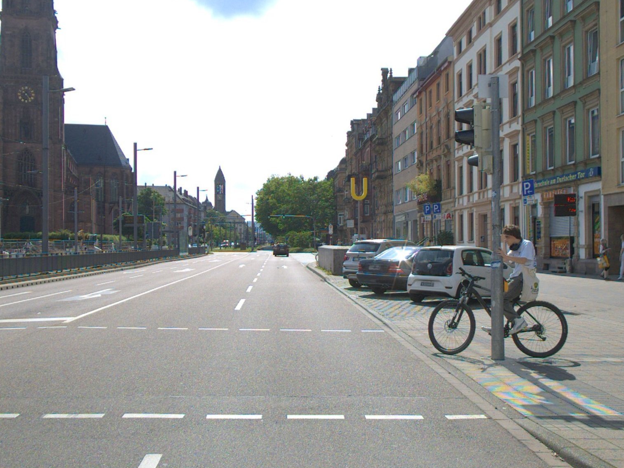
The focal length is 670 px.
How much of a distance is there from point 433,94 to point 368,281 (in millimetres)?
41885

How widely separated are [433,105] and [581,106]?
92.7 ft

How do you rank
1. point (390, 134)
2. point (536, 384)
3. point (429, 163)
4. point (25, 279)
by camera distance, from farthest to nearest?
point (390, 134), point (429, 163), point (25, 279), point (536, 384)

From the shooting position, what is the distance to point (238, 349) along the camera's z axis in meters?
9.31

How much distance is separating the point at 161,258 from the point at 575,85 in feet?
133

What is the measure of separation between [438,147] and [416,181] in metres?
4.19

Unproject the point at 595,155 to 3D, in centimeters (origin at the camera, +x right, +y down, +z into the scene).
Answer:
(1262, -332, 2966)

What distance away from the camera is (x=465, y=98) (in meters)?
48.9

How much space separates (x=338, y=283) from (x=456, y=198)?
2828 centimetres

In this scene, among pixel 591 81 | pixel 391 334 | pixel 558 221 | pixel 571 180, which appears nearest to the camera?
pixel 391 334

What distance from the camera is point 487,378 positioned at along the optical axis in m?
7.45

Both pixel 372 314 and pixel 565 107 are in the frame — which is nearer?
pixel 372 314

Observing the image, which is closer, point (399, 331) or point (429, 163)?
point (399, 331)

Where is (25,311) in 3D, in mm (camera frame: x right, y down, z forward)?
(-6486, 1671, 15105)

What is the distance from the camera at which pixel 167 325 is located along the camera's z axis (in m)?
11.9

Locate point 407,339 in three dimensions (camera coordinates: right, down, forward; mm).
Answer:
(1535, 1606, 10697)

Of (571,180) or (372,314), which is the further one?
(571,180)

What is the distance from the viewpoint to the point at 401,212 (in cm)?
7395

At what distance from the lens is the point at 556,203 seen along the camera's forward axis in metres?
34.2

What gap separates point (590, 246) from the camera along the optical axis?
98.7ft

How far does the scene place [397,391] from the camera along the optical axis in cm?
676

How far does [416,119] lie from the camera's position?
64.3m

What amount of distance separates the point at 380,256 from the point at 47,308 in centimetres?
977
